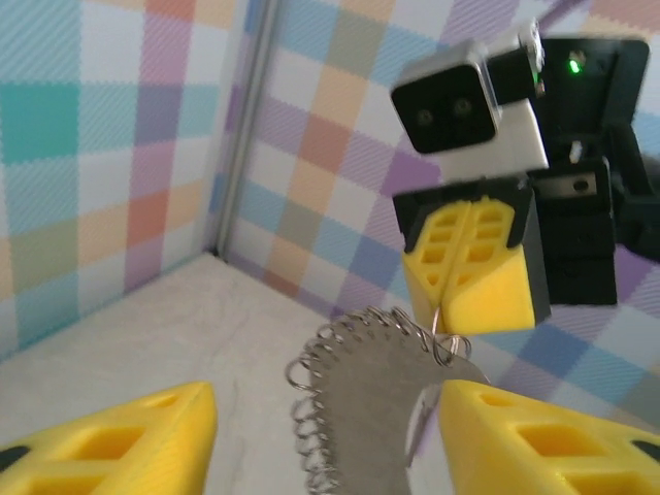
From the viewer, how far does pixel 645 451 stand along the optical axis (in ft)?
0.201

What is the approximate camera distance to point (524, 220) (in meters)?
0.160

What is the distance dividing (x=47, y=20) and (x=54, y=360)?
1.347 ft

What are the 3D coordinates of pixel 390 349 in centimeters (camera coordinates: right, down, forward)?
(2.5, 3.8, 15.2)

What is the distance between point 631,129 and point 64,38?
0.521 m

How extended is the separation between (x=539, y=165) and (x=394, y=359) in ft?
0.412

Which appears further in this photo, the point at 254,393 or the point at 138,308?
the point at 138,308

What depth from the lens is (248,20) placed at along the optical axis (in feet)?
2.237

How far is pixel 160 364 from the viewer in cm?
58.4

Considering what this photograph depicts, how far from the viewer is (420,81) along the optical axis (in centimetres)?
18.3

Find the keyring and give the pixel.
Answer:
(371, 414)

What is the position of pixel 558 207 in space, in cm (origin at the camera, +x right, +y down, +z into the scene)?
(11.2, -2.0, 19.3)

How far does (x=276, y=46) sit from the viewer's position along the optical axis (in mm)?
729

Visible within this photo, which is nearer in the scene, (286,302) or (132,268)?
(132,268)

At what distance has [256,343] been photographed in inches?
26.67

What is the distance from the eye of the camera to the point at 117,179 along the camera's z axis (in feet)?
1.901

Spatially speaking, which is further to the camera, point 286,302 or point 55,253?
point 286,302

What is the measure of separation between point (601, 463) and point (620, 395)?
817 mm
